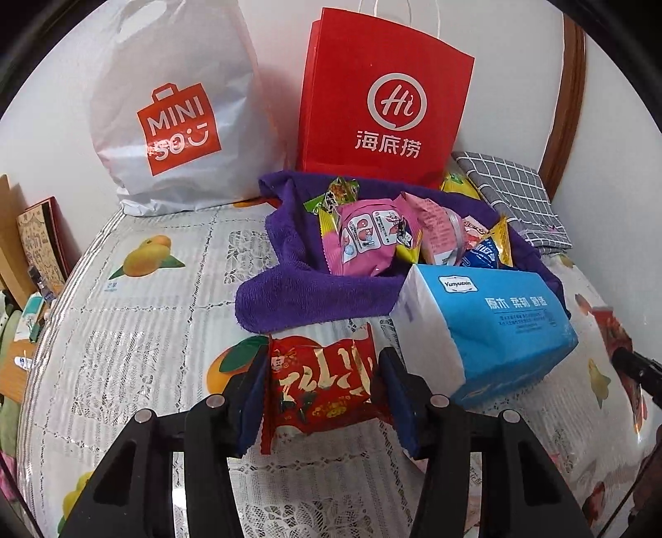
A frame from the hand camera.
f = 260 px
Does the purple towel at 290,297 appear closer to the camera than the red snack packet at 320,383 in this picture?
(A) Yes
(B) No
B
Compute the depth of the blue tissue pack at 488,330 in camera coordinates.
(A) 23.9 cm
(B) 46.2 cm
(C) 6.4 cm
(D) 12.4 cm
D
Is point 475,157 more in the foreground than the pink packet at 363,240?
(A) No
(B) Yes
A
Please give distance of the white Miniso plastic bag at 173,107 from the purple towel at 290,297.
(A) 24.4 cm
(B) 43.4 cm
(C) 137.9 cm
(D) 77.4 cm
A
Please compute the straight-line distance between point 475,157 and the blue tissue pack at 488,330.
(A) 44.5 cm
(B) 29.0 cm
A
